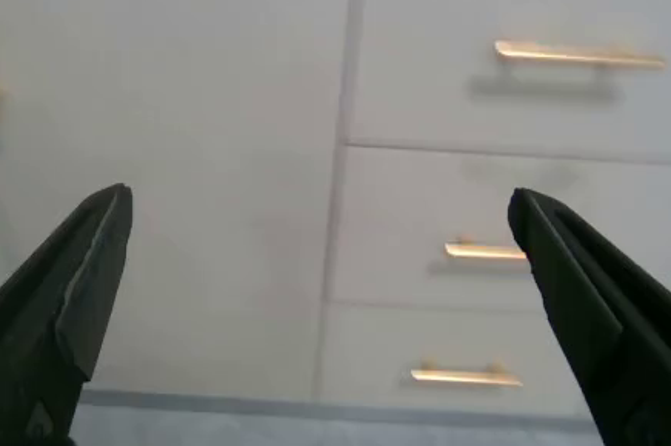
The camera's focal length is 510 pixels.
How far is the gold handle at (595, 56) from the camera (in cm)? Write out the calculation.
Actual size ≈ 18.8 cm
Opposite edges: (494, 48), (666, 62)
Size in pixels = √((666 - 494)² + (62 - 48)²) = 173 px
Distance from the camera = focal length · actual size / size in pixels = 510 · 18.8 / 173 = 55.4 cm
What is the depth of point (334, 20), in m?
0.526
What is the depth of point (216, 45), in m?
0.548
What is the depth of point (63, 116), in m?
0.603
